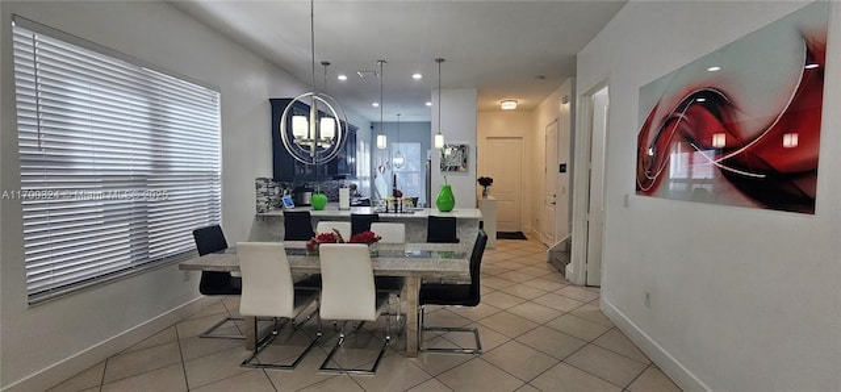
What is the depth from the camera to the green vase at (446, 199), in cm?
473.4
